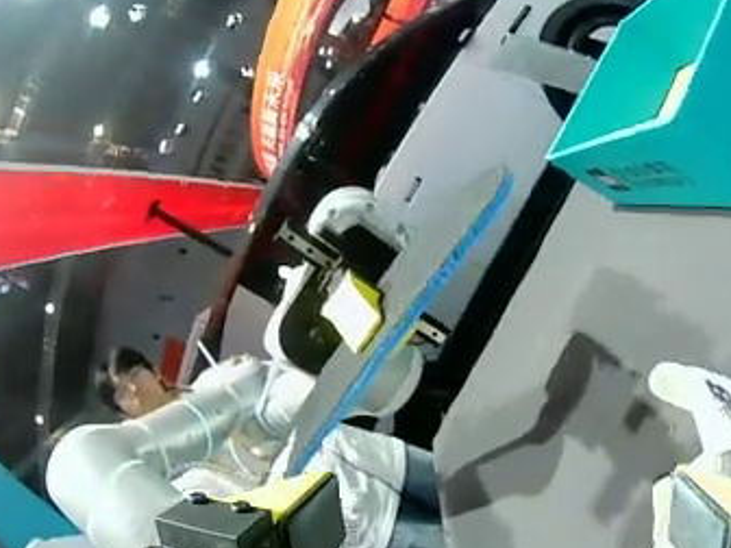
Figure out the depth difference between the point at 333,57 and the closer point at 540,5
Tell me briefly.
9.9 feet behind.
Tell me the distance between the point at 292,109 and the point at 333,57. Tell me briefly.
Straight line: 2.7 feet.
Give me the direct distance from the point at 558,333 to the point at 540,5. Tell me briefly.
The distance is about 8.3 feet.
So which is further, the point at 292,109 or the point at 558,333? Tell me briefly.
The point at 292,109, it's more distant.
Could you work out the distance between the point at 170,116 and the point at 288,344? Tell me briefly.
I'd say 20.6 feet.
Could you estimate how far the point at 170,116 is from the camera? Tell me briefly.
18.3 feet, roughly.
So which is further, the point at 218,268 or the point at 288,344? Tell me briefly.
The point at 218,268.
